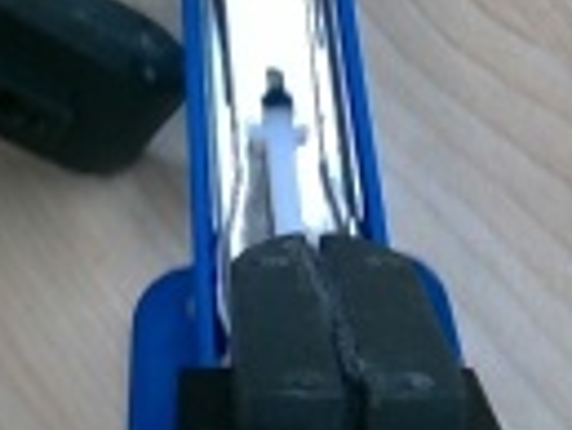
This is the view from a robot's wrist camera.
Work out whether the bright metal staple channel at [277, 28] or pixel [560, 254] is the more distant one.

pixel [560, 254]

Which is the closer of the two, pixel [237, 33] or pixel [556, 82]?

pixel [237, 33]

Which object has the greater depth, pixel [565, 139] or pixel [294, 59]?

pixel [565, 139]

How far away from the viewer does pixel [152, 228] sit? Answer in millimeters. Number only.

163

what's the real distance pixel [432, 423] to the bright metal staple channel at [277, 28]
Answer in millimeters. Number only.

70

